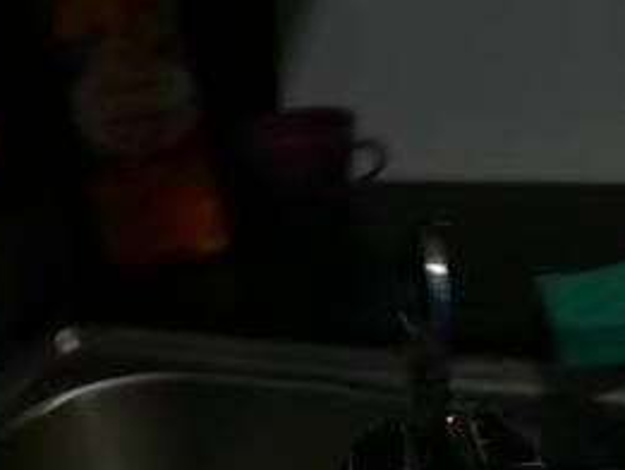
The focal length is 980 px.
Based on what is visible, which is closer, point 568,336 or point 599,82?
point 568,336

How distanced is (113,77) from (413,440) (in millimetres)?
550

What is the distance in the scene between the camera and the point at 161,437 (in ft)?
1.923

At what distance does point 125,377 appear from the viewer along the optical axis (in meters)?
0.587

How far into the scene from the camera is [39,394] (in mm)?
581

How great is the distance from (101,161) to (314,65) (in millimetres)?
207

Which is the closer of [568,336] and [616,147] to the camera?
[568,336]

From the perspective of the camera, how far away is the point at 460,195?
70.5cm

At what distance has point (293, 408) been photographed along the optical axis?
55.7 centimetres

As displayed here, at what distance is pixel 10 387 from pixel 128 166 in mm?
156

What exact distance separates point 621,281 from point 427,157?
255mm

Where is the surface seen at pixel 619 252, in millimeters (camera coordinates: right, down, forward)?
(188, 11, 585)

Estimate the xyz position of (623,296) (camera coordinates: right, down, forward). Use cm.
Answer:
(16.1, 3.1, 49.3)

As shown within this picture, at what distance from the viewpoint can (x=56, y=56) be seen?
611 millimetres

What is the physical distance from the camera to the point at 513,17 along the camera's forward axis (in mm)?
698

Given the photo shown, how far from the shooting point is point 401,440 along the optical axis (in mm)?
90

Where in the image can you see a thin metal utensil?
[427, 329]
